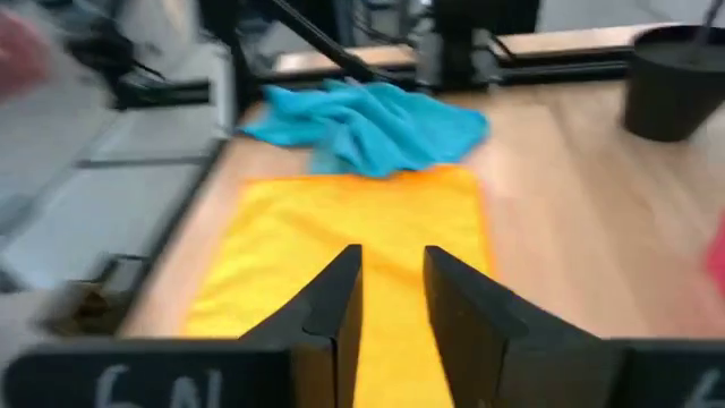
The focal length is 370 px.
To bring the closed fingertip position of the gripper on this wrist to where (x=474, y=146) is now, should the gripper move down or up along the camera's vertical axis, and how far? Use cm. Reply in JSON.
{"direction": "up", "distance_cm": 9.4}

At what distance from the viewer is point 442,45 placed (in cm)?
54.8

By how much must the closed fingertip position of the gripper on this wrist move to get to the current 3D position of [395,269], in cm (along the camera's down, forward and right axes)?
(4.4, 24.9, 2.2)

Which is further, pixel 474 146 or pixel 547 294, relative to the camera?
pixel 474 146

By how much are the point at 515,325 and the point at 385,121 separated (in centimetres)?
45.5

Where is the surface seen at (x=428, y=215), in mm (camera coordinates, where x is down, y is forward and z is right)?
(12, 400, 72)

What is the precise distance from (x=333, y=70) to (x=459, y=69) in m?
0.213

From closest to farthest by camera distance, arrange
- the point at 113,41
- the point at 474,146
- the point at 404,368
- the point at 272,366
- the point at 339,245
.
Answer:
1. the point at 272,366
2. the point at 404,368
3. the point at 339,245
4. the point at 474,146
5. the point at 113,41

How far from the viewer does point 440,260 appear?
0.096 meters

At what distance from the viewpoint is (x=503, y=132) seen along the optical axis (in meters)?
0.488

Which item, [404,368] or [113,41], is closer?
[404,368]

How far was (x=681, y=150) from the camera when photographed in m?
0.422

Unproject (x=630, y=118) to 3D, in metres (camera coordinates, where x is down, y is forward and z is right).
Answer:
(-0.106, 0.448, 0.330)

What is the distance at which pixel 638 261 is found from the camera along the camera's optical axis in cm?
33.1

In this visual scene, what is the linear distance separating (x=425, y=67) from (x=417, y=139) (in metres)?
0.174

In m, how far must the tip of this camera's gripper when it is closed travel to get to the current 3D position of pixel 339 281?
0.034

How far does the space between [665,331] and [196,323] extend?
39.9 centimetres

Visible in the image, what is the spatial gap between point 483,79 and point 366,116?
191 millimetres

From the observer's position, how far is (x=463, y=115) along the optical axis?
50.8 centimetres

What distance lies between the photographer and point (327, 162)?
477mm

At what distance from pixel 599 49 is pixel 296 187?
53.4cm

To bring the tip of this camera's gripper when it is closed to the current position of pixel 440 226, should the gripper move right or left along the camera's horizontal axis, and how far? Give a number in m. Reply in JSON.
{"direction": "right", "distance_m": 0.072}

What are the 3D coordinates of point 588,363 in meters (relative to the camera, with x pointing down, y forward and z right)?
(0.018, 0.041, 0.026)

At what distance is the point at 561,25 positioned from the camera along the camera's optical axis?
8.035 feet

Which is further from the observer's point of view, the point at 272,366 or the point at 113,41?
the point at 113,41

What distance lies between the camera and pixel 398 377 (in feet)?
0.941

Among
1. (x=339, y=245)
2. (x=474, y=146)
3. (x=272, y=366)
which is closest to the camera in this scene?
(x=272, y=366)
